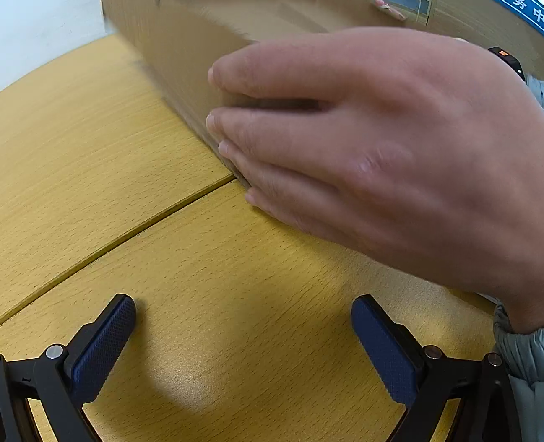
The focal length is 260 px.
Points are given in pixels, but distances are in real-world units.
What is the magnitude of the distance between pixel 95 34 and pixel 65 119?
0.610m

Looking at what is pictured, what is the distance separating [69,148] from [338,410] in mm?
278

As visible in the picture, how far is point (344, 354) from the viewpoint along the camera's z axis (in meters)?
0.108

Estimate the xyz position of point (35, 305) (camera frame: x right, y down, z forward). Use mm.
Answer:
(-137, 51, 96)

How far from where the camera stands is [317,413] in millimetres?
90

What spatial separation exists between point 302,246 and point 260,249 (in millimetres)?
23

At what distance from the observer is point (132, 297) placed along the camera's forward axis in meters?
0.113

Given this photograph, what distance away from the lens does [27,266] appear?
0.109m

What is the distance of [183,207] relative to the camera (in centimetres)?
14.9

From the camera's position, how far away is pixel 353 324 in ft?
0.362

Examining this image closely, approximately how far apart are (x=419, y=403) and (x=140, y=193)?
0.176m

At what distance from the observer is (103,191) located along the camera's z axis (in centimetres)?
15.0

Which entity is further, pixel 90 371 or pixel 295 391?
pixel 295 391

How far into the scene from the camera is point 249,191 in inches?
5.61

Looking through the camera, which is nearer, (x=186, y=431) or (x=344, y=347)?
(x=186, y=431)

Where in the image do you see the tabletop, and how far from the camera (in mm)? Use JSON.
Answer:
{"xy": [59, 167], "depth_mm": 161}

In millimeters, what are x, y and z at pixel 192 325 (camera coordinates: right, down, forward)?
(-36, 49, 109)

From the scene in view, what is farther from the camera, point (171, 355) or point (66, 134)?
point (66, 134)
